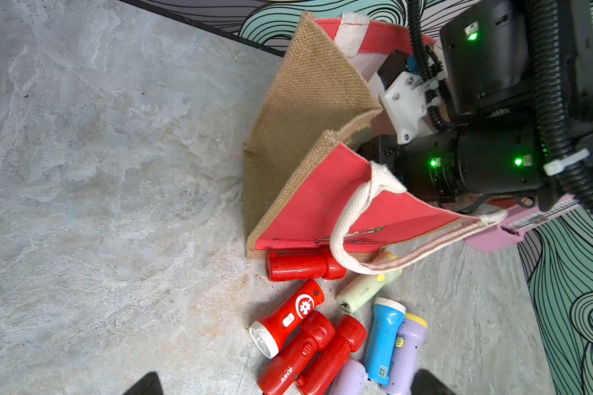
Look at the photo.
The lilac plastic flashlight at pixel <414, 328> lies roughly 38 cm from the fingertips.
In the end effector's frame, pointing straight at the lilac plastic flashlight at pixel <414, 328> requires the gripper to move down.
